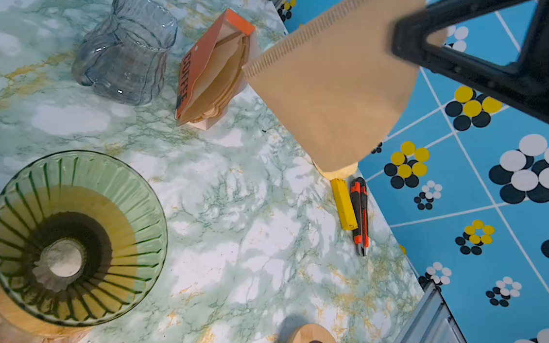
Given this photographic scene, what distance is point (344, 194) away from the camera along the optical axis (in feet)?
2.118

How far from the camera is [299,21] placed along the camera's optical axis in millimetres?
835

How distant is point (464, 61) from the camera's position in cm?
17.0

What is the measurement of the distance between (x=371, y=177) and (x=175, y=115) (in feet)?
1.670

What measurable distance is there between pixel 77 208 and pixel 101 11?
0.348 metres

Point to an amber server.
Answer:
(21,334)

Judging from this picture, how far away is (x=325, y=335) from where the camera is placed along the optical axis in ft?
1.473

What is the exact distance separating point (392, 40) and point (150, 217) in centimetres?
17.0

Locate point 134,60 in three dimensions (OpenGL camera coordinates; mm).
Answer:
(-160, 119, -353)

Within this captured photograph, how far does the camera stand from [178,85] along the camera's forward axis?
18.76 inches

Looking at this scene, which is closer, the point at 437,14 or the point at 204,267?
the point at 437,14

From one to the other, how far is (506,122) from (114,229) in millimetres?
676

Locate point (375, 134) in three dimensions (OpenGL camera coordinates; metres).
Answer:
(0.060, 0.021, -0.214)

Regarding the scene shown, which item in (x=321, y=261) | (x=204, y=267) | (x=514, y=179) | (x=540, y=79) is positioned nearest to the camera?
(x=540, y=79)

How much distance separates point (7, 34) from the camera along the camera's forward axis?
331 millimetres

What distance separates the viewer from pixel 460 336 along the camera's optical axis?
29.24 inches

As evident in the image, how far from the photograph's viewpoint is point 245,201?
48.5 centimetres

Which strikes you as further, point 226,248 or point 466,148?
point 466,148
